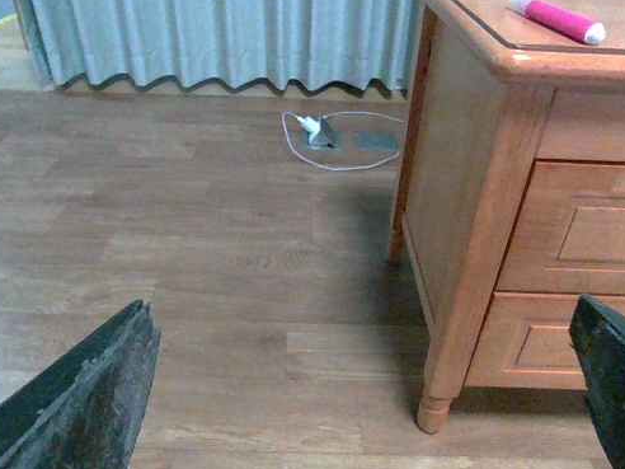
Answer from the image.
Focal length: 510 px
Input: Can you tell how far the point at x=73, y=48 is from the camera, in m? Answer in a sentence.
Output: The camera is 1.58 m from the point at x=73, y=48.
Input: At what distance from the camera does the floor at x=156, y=226 appear, in m? Answer in a sentence.
Output: It's roughly 1.06 m from the lens.
Input: What's the camera's distance to the point at x=287, y=231, in m? Tell me briefly.
Output: Maybe 1.06 m.
Input: depth from camera for the point at x=612, y=367
(Unit: m) Tell me briefly.
Output: Depth: 0.09 m.
